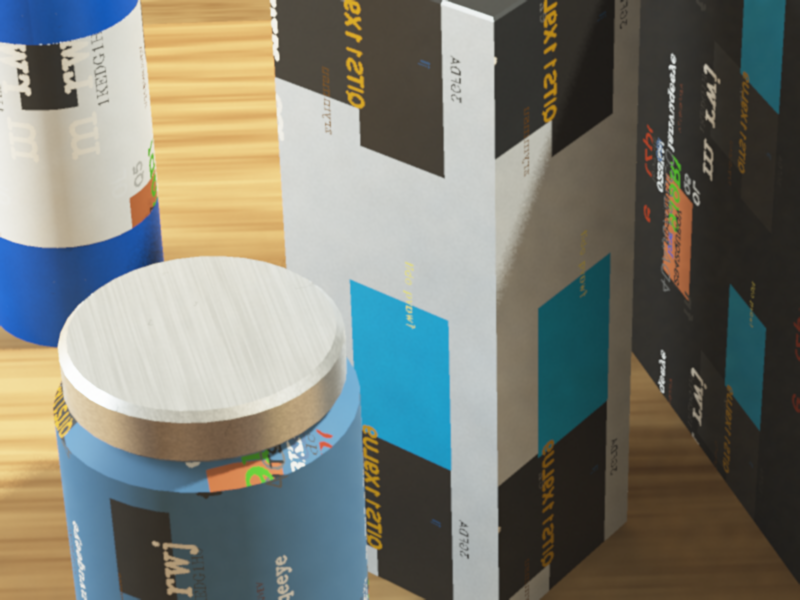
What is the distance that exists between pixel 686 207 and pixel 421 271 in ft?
0.408

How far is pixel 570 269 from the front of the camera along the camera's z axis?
735 mm

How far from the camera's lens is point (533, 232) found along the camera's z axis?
71.3 cm

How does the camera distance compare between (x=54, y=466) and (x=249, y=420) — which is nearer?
(x=249, y=420)

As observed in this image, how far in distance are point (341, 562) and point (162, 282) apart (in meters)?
0.082

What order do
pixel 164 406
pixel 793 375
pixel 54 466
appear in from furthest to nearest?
pixel 54 466 → pixel 793 375 → pixel 164 406

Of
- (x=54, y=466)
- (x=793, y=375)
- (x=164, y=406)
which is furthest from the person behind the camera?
(x=54, y=466)

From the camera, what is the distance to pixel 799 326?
0.750 metres

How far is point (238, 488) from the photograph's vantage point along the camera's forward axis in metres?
0.629

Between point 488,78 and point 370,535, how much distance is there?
17.4cm

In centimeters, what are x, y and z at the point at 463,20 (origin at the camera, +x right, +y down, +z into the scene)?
(1.6, -6.9, 66.9)

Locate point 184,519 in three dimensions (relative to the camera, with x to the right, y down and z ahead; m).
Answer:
(-0.051, 0.052, 0.633)

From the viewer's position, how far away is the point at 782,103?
0.730 m

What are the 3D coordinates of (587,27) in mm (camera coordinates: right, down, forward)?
(49, -71, 699)

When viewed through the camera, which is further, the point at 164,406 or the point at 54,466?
the point at 54,466

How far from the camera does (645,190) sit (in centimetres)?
84.6

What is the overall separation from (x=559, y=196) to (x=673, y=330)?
14.2cm

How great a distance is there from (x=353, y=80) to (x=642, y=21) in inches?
5.72

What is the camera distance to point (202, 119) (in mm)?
1024

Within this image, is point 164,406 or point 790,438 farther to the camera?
point 790,438

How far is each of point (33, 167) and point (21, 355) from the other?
2.81 inches

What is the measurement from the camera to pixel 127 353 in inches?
25.25

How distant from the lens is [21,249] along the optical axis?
883mm
